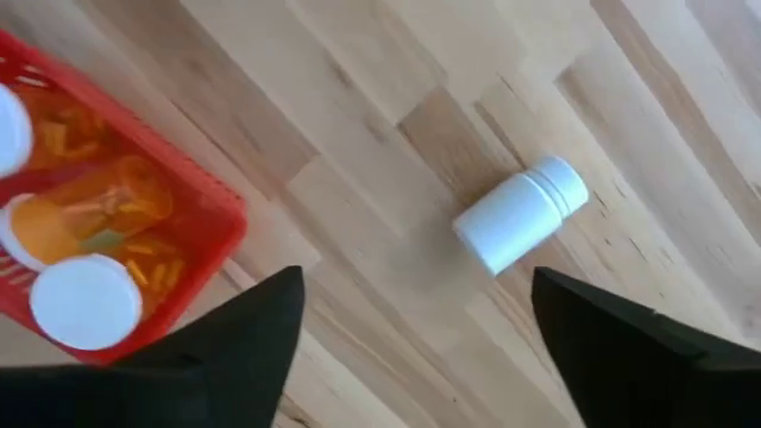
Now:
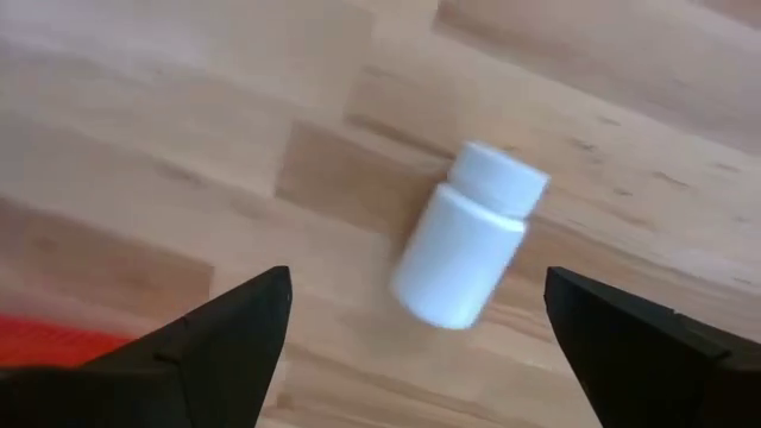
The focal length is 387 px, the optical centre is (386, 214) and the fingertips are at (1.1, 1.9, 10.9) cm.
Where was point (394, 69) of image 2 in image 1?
[519, 90]
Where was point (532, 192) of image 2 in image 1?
[579, 201]
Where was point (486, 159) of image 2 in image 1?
[564, 167]
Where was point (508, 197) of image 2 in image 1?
[567, 195]
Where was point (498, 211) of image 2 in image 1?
[556, 203]
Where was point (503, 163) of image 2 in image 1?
[573, 174]
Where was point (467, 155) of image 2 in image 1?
[550, 161]
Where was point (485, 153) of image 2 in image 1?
[564, 164]
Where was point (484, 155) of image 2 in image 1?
[563, 165]
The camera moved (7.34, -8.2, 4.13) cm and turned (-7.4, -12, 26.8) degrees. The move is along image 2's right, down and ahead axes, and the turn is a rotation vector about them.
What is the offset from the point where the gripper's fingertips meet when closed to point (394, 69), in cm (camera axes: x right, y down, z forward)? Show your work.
Match in image 1: (519, 90)
Lens distortion: small
Corrected for the turn = (519, 90) rotated by (7.4, 12, -26.8) degrees = (530, -55)
Shift in x = 530 - 394 = 136 px
Pixels from centre = 530 - 386 = 144 px
Depth = (focal length · move right - pixels from centre · move ahead) / shift = (387 · 7.34 - 144 · 4.13) / 136 = (2840.58 - 594.72) / 136 = 2245.86 / 136 = 16.5 cm
Right of the camera = (x - centre x) · depth / focal length = (394 - 386) · 16.5 / 387 = 0.3 cm
Down from the camera = (y - centre y) · depth / focal length = (69 - 214) · 16.5 / 387 = -6.2 cm
Offset = (right, down, depth) - fingertips = (0.3, -6.2, 16.5) - (1.1, 1.9, 10.9) = (-0.8, -8.1, 5.6) cm
Between the fingers? no
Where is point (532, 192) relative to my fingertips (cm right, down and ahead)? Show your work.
Match in image 1: (579, 201)
Lens distortion: small
Corrected for the turn = (579, 201) rotated by (7.4, 12, -26.8) degrees = (653, 25)
Shift in y = 25 - 192 = -167 px
Pixels from centre = 25 - 214 = -189 px
Depth = (focal length · move down - pixels from centre · move ahead) / shift = (387 · (-8.2) - (-189) · 4.13) / (-167) = (-3173.4 - (-780.57)) / (-167) = -2392.83 / (-167) = 14.3 cm
Right of the camera = (x - centre x) · depth / focal length = (532 - 386) · 14.3 / 387 = 5.4 cm
Down from the camera = (y - centre y) · depth / focal length = (192 - 214) · 14.3 / 387 = -0.8 cm
Offset = (right, down, depth) - fingertips = (5.4, -0.8, 14.3) - (1.1, 1.9, 10.9) = (4.3, -2.7, 3.4) cm
Between the fingers? no
